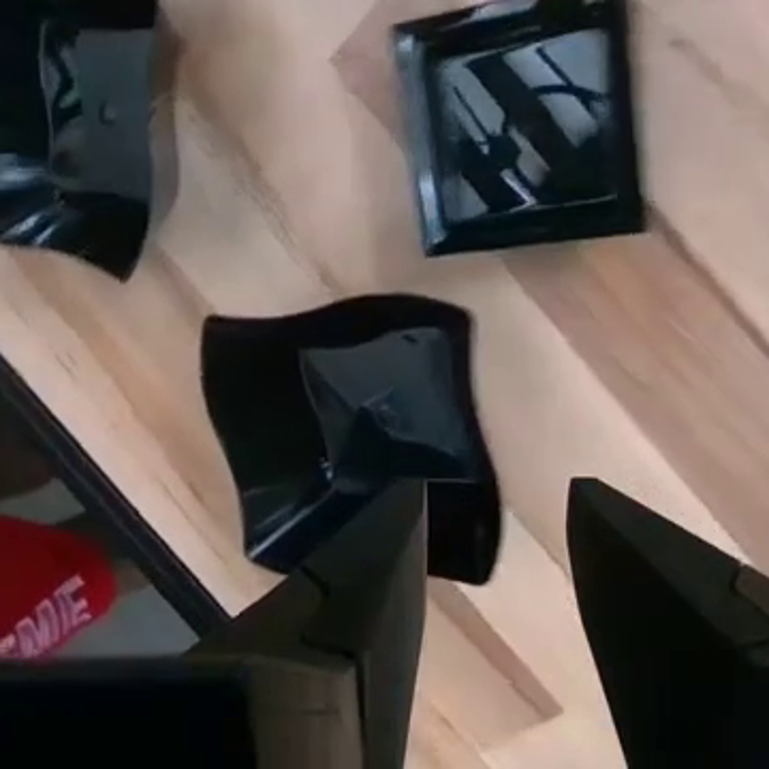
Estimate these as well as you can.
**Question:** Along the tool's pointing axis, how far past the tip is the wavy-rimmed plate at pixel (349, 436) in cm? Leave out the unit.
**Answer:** 9.9

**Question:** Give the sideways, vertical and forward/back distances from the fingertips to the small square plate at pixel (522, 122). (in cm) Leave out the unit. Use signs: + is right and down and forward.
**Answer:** [1.2, -5.7, 11.0]

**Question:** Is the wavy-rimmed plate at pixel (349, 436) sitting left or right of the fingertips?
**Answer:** left

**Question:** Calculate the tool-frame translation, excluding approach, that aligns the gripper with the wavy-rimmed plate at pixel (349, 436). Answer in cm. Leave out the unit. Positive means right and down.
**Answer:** [-3.9, 3.4]

